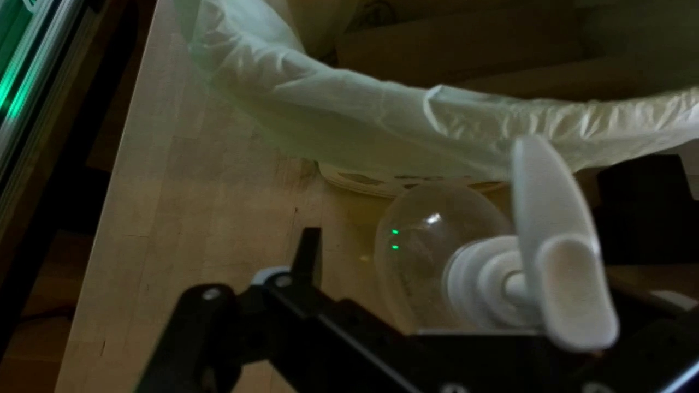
Question: I want to know how far the point at (270, 56) is from the camera. (in centimetres) Format: JSON
Answer: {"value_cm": 14.7}

Question: Which is nearer to the camera, would you say: the point at (253, 48) or the point at (647, 283)? Format: JSON
Answer: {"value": "point at (253, 48)"}

Question: Depth order question: does the point at (401, 73) come after the point at (42, 330) going away from the camera? Format: JSON
Answer: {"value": false}

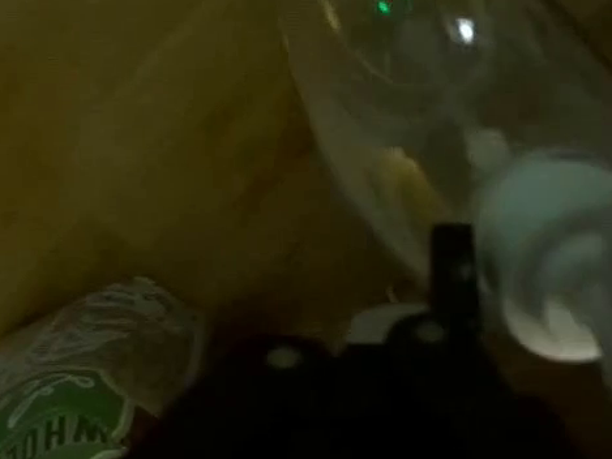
Question: I want to know how far the point at (479, 247) is from the camera. (in centimetres) Format: JSON
Answer: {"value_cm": 17.6}

Question: Which is nearer to the camera, would you say: the point at (187, 324) or the point at (547, 290)? Format: JSON
Answer: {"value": "point at (547, 290)"}

Question: Depth order question: does the point at (22, 420) come after the point at (215, 219) going away from the camera? Format: JSON
Answer: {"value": false}

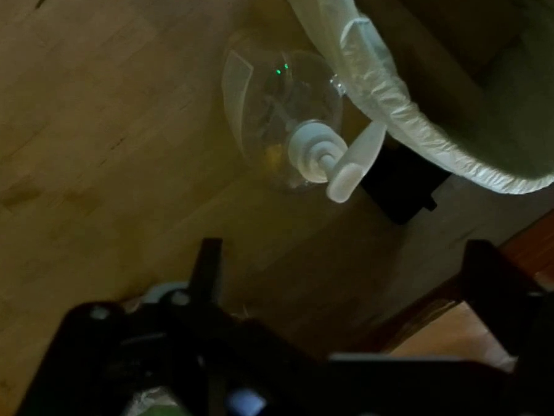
Question: I want to know how far the point at (88, 316) is from the camera. (in centimetres) Format: JSON
Answer: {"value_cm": 10.3}

Question: Which is nearer to the camera, would you say: the point at (354, 331) or the point at (501, 47)? Format: JSON
Answer: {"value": "point at (501, 47)"}

Question: Depth order question: does the point at (455, 36) come after the point at (546, 287) going away from the camera? Format: JSON
Answer: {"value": false}

